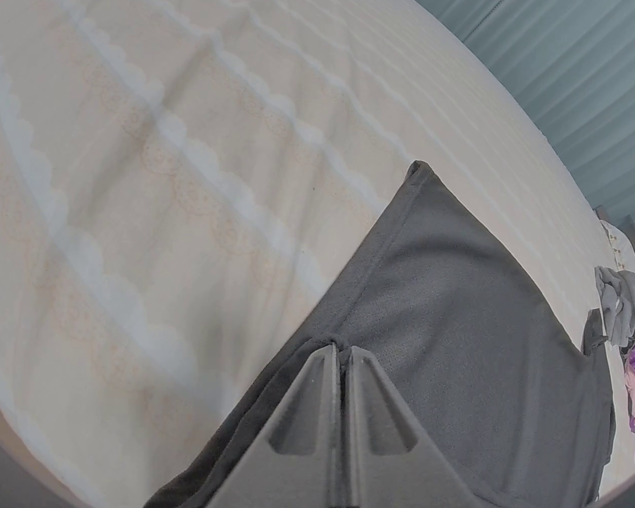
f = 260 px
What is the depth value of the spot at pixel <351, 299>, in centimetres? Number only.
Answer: 14.2
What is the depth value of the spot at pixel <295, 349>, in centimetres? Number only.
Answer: 12.3
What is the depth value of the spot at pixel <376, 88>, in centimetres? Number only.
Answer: 24.3
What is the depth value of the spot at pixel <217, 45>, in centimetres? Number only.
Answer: 16.5
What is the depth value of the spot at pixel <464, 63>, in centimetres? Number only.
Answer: 57.0
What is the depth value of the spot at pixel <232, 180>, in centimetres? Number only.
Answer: 13.8
